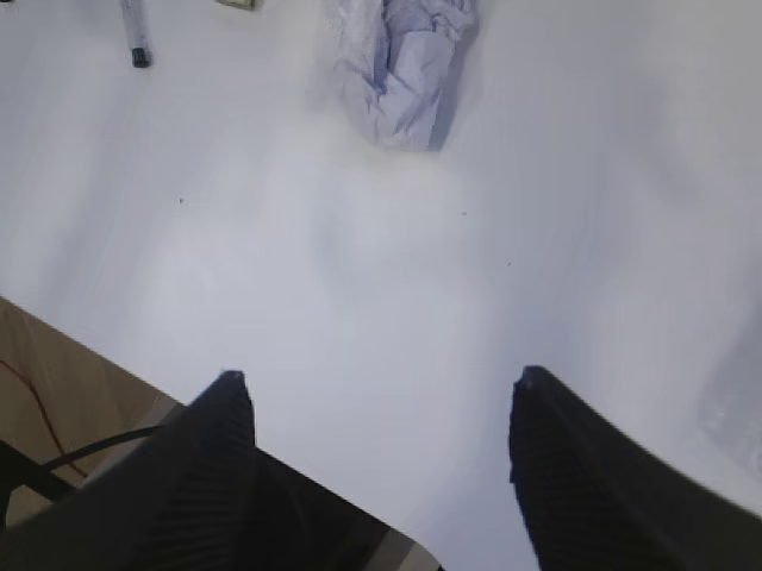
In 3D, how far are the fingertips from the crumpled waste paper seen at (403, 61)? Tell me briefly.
The crumpled waste paper seen at (403, 61) is 18.1 cm away.

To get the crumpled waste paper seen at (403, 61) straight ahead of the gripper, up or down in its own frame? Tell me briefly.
It's up in the gripper's frame.

